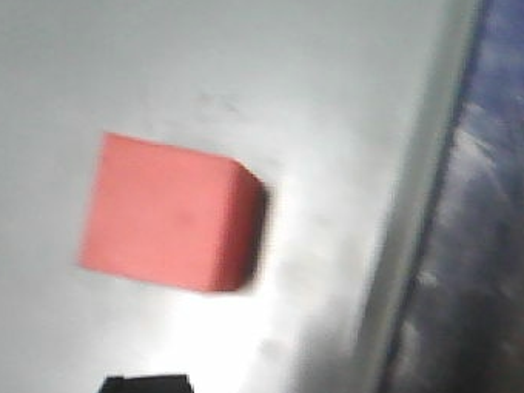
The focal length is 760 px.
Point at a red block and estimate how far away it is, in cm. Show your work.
Location: (174, 213)
Endpoints: (93, 199), (256, 233)
Span in the image = √((256 - 93)² + (233 - 199)²) = 167 px
Real span ≈ 4.4 cm
Distance from the camera = focal length · real span / span in the image = 760 · 4.4 / 167 = 20.0 cm
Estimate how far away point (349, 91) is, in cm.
22.1
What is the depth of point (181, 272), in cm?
18.3
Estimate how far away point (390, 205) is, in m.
0.218
